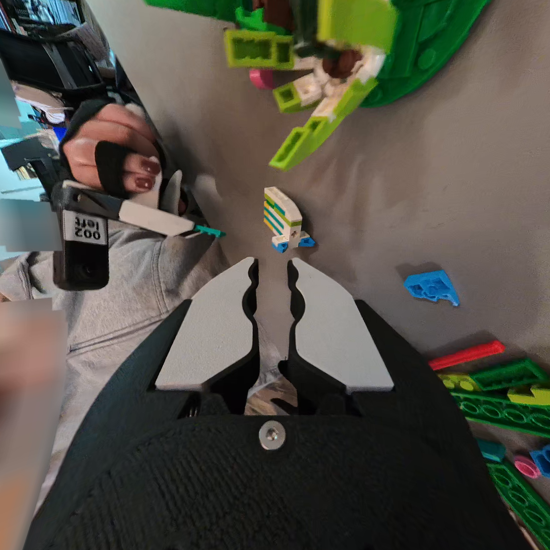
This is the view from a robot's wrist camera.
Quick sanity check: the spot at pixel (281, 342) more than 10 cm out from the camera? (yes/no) yes
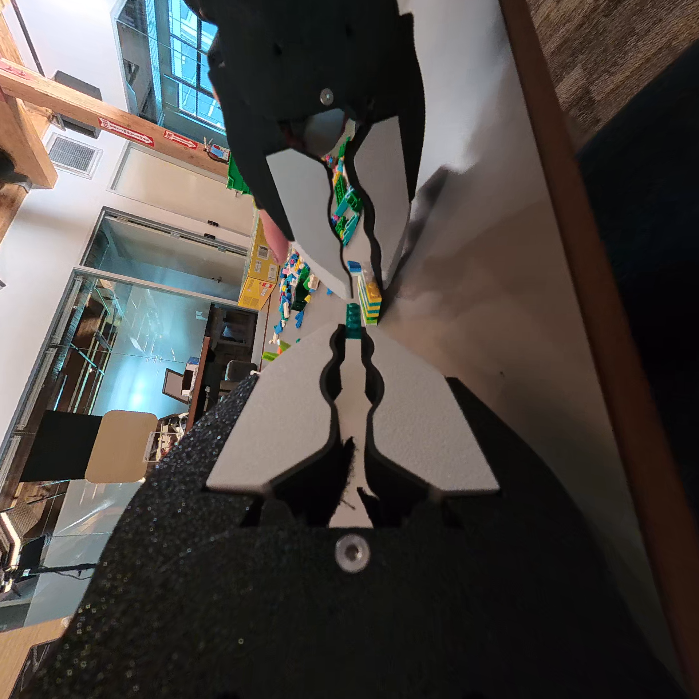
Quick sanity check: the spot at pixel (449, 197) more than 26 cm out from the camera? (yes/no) no
